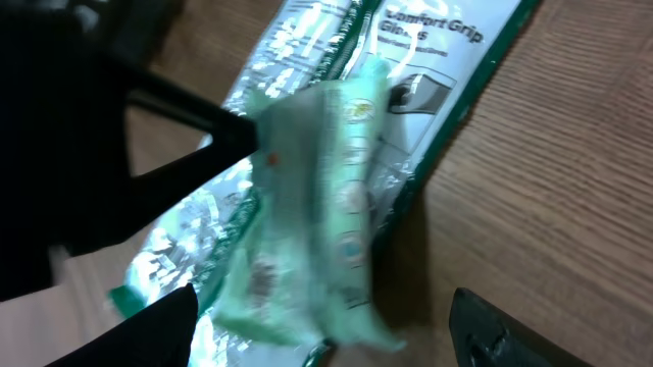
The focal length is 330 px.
- fingertip-to-package @ (x=443, y=40) lateral offset (centimeters): right by 5.4
- forward reach from the jaw tips to the package @ (x=443, y=40) (centimeters): 9.2
